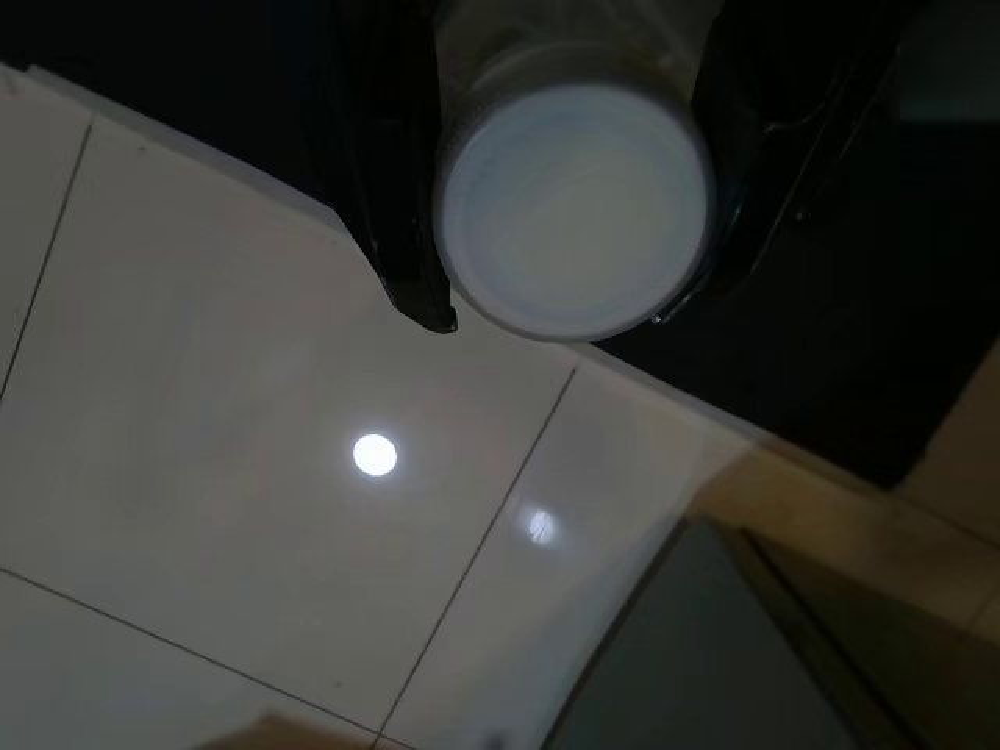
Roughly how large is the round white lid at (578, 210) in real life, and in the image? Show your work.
Physical span: about 3.2 cm
Edge pixels: (437, 204), (709, 217)
Apparent span = sqrt((709 - 437)^2 + (217 - 204)^2) = 272 px
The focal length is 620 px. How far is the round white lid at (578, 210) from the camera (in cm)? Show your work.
Distance = focal length * physical span / apparent span = 620 * 3.2 / 272 = 7.3 cm
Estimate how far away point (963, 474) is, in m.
0.795
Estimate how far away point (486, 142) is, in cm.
6.9
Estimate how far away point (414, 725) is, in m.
0.866
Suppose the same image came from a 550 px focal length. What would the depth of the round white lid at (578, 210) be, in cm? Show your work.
Distance = focal length * physical span / apparent span = 550 * 3.2 / 272 = 6.5 cm
